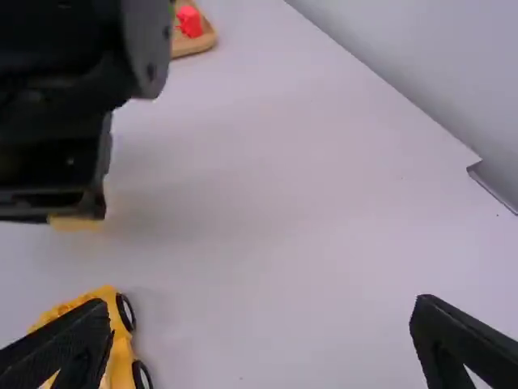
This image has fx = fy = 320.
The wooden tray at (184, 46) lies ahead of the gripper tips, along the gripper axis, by 42 cm.
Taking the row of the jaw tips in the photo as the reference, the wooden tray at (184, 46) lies above it.
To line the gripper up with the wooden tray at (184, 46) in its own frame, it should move 11 cm to the left and 7 cm up.
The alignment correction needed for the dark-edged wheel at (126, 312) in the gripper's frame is 9 cm to the left and 9 cm down.
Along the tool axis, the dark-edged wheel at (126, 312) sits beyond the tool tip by 9 cm.
